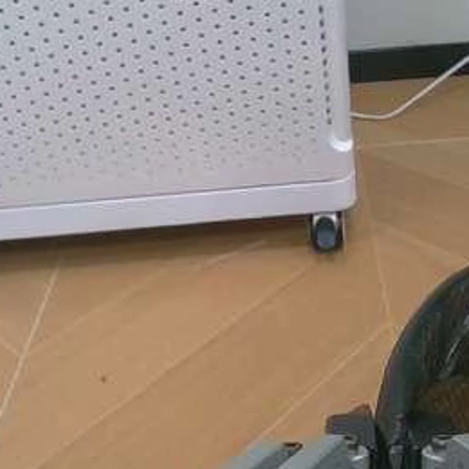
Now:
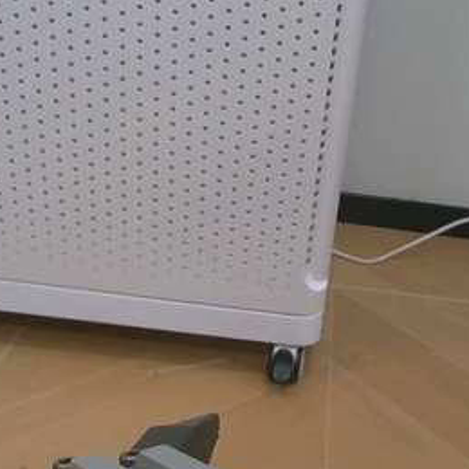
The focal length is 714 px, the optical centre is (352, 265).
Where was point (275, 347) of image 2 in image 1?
[314, 217]
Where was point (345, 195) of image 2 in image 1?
[354, 54]
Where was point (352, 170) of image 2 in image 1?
[351, 25]
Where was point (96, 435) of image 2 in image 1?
[164, 336]
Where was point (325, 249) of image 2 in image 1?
[344, 107]
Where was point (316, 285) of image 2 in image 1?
[343, 146]
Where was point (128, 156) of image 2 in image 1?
[125, 51]
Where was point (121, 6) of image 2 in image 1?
out of view
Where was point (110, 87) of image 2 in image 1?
out of view
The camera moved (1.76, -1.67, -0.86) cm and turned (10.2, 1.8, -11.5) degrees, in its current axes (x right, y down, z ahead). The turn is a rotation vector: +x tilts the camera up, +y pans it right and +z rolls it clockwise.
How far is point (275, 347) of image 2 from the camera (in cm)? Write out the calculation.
Match in image 1: (314, 217)
Lens distortion: small
Without the rotation = (314, 217) rotated by (-10.2, -1.8, 11.5) degrees = (289, 335)
Disparity in x = 289 − 275 = 14 px
Pixels from centre = 289 − 352 = -63 px
Depth = (focal length × move right − pixels from centre × move ahead) ÷ disparity = (714 × 1.76 − (-63) × (-0.86)) ÷ 14 = (1256.64 − 54.18) ÷ 14 = 1202.46 ÷ 14 = 85.9 cm
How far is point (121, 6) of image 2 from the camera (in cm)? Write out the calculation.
Match in image 1: out of view, so can't triangulate
Depth ≈ 68.0 cm
